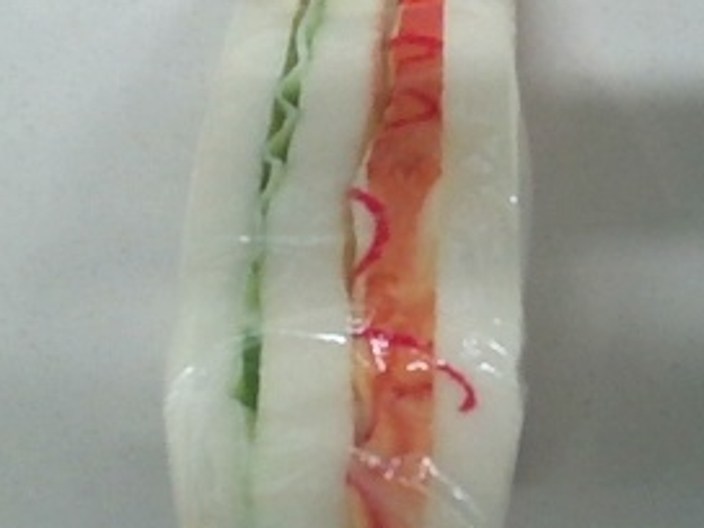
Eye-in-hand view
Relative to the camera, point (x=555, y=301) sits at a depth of 21.1 centimetres.
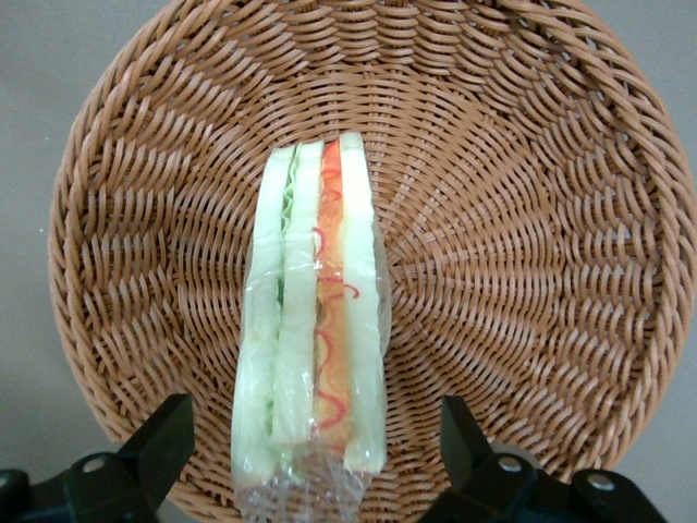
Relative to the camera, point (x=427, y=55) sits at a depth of 20.4 centimetres.
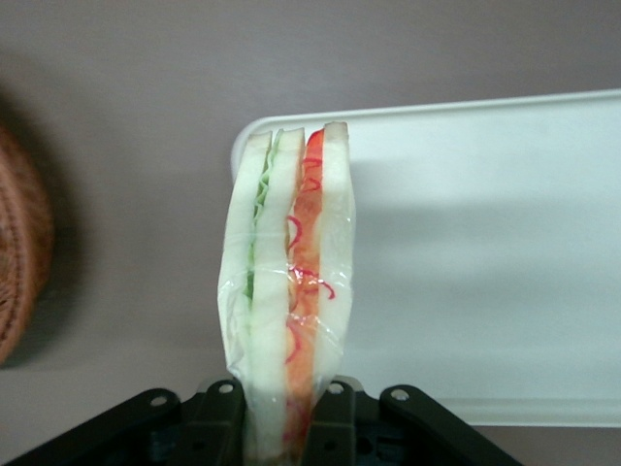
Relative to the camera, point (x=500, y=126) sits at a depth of 27.2 centimetres.
